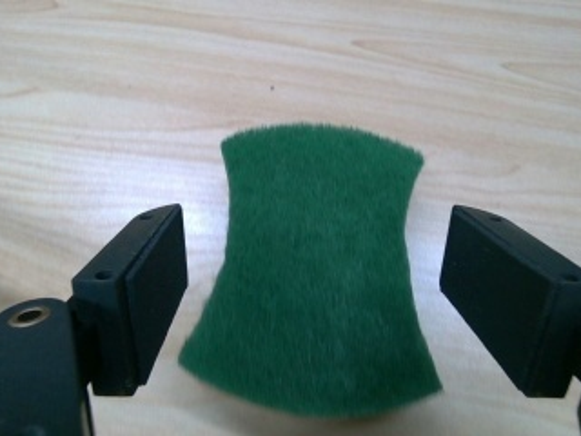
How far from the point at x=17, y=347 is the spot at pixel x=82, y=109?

approx. 6.4 inches

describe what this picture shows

A green, fuzzy-topped pad with inward-curving sides lies on a pale wood-grain surface between two black gripper jaws.

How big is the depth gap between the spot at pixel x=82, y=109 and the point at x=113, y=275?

approx. 4.7 inches

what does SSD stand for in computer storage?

Solid-state drive

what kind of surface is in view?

Light wood-grain tabletop

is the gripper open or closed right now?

The gripper is open, with its two jaws well apart.

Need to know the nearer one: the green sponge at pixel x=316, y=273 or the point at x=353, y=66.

the green sponge at pixel x=316, y=273

